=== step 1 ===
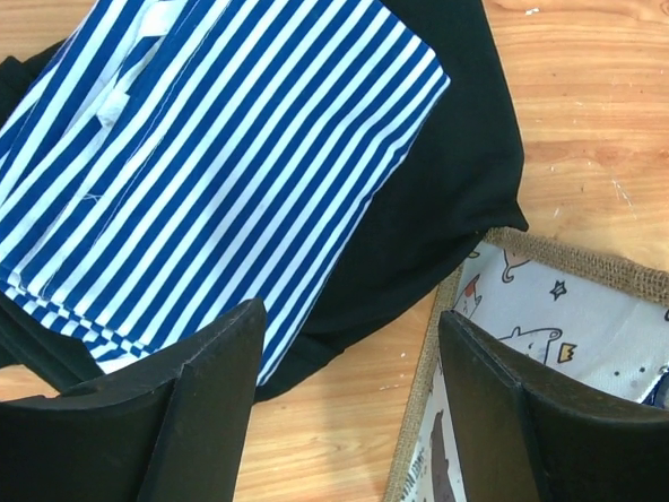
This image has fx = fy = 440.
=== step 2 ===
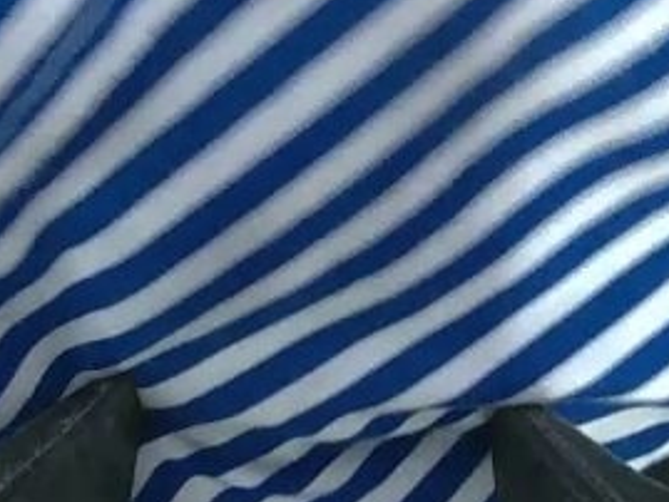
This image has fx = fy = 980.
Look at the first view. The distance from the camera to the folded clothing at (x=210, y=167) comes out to 0.203 meters.
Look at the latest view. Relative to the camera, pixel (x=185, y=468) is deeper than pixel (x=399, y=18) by 0.033 meters.
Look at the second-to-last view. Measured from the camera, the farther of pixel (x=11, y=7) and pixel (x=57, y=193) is pixel (x=11, y=7).
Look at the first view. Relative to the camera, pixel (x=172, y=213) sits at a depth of 0.200 meters.
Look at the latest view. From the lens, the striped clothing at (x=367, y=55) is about 0.120 meters away.
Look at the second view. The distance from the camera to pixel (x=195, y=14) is 0.118 meters.
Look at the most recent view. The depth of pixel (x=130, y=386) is 0.143 meters.
